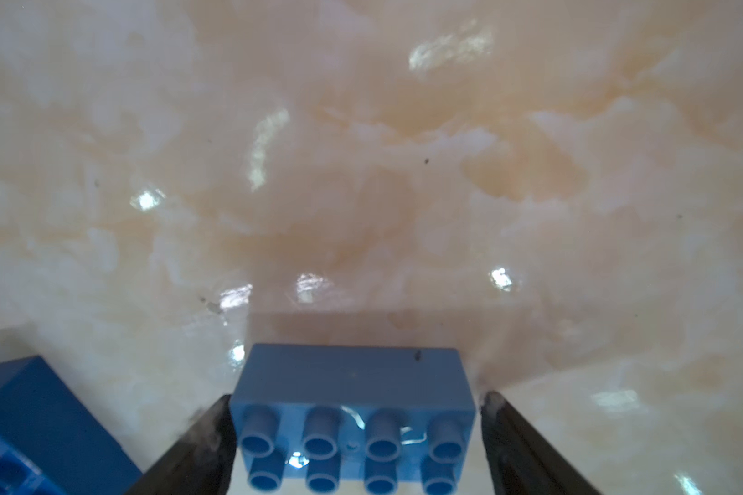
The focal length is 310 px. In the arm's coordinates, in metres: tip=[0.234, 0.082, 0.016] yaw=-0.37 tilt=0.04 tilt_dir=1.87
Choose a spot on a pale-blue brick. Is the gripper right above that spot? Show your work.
Pale-blue brick: pixel (351, 377)
Where the gripper would land: (358, 413)
Offset right in the image: about -0.002 m
Offset up in the image: about 0.019 m
Image right, in the arm's axes = (cos(yaw), sin(yaw)) = (cos(-0.37), sin(-0.37)) = (0.932, -0.362)
Image up, in the arm's axes = (-sin(yaw), cos(yaw)) = (0.362, 0.932)
Move = offset right * image right + offset up * image up = -0.002 * (0.932, -0.362) + 0.019 * (0.362, 0.932) = (0.005, 0.018) m
Goal = tip + move = (0.234, 0.082) + (0.005, 0.018) = (0.239, 0.100) m
Distance to move = sqrt(0.005^2 + 0.018^2) = 0.019 m
Lined up (within 0.02 m)? 0.019 < 0.02, so yes
